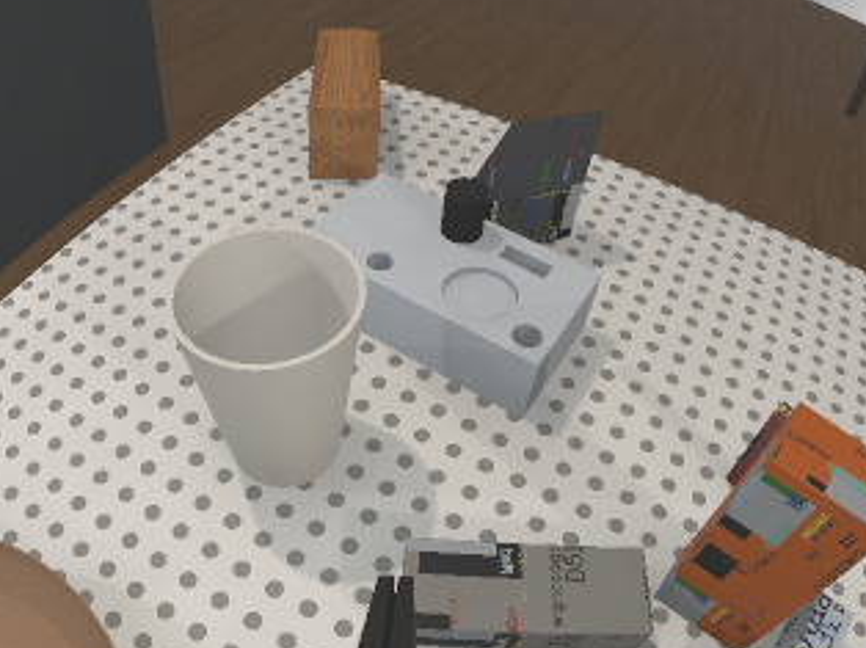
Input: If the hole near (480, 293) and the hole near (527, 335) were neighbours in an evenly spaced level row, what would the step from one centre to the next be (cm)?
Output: 3.9 centimeters.
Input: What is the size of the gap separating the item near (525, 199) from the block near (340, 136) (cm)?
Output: 6.6 centimeters.
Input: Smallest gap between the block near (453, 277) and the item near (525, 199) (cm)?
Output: 1.7 centimeters.
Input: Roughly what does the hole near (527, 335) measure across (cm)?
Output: 1.7 centimeters.
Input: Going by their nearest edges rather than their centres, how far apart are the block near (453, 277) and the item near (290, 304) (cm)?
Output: 5.3 centimeters.
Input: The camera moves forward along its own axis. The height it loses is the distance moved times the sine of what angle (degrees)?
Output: 47 deg.
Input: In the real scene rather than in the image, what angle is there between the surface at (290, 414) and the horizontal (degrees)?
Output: 83 deg.
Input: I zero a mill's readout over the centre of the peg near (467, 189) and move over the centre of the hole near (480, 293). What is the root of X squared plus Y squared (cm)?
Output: 5.5 centimeters.
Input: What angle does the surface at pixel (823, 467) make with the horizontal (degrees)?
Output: 0 deg.
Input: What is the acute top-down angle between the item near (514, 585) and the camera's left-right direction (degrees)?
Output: 3 deg.
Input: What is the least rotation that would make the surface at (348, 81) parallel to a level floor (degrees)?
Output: 0 deg.
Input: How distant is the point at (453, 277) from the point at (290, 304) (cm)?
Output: 10.4 centimeters.
